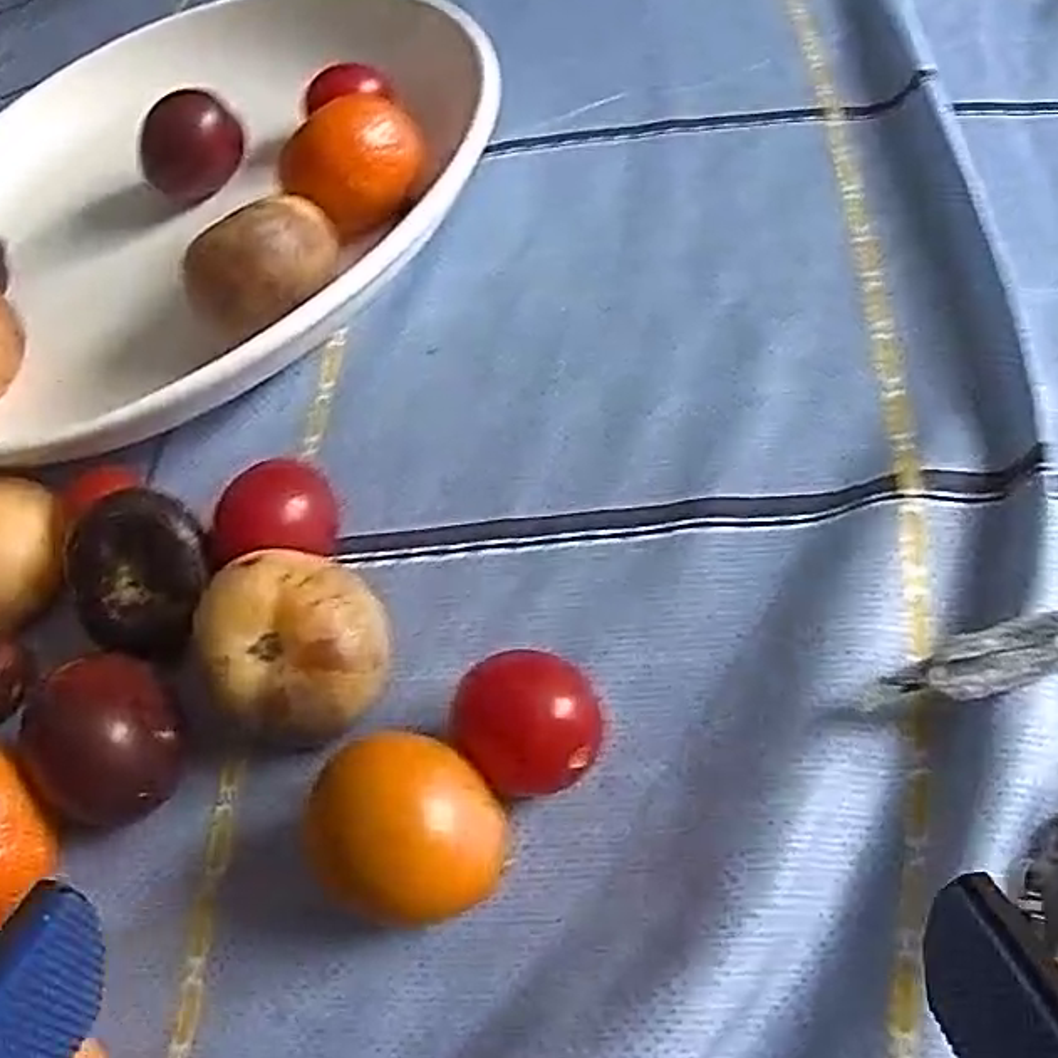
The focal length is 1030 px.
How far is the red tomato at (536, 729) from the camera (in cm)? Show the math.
Real span: about 3.0 cm
Opposite edges: (478, 664), (579, 776)
Apparent span = sqrt((579 - 478)^2 + (776 - 664)^2) = 151 px
Distance from the camera = focal length * real span / apparent span = 1030 * 3.0 / 151 = 20.5 cm
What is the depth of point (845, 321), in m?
0.262
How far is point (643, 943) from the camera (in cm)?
18.9
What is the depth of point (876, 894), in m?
0.185
